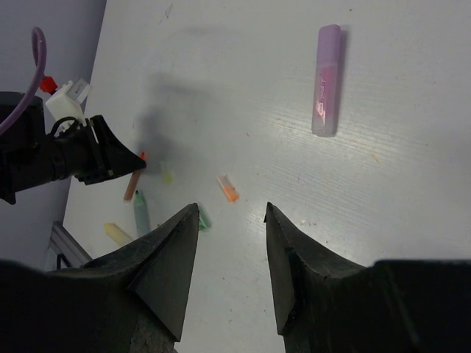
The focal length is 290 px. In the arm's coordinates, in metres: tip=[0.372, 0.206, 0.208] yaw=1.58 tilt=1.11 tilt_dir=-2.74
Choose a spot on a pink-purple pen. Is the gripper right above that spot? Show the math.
Pink-purple pen: pixel (324, 114)
Where the gripper would land: (353, 207)
Error right in the picture ≈ -0.021 m
Error up in the picture ≈ 0.100 m
Picture right, in the arm's axes = (cos(yaw), sin(yaw)) = (cos(1.58), sin(1.58)) = (-0.009, 1.000)
Picture up, in the arm's axes = (-sin(yaw), cos(yaw)) = (-1.000, -0.009)
Move = error right * picture right + error up * picture up = -0.021 * (-0.009, 1.000) + 0.100 * (-1.000, -0.009) = (-0.100, -0.022) m
Target = tip + move = (0.372, 0.206) + (-0.100, -0.022) = (0.272, 0.184) m
Distance to move = sqrt((-0.100)^2 + (-0.022)^2) = 0.102 m
Lined up (within 0.02 m)? 0.102 >= 0.02, so no
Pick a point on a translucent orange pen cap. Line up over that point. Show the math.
Translucent orange pen cap: pixel (229, 191)
Where the gripper would land: (353, 207)
Error right in the picture ≈ -0.163 m
Error up in the picture ≈ 0.020 m
Picture right, in the arm's axes = (cos(yaw), sin(yaw)) = (cos(1.58), sin(1.58)) = (-0.009, 1.000)
Picture up, in the arm's axes = (-sin(yaw), cos(yaw)) = (-1.000, -0.009)
Move = error right * picture right + error up * picture up = -0.163 * (-0.009, 1.000) + 0.020 * (-1.000, -0.009) = (-0.019, -0.163) m
Target = tip + move = (0.372, 0.206) + (-0.019, -0.163) = (0.353, 0.043) m
Distance to move = sqrt((-0.019)^2 + (-0.163)^2) = 0.164 m
Lined up before moving (within 0.02 m)? 0.164 >= 0.02, so no
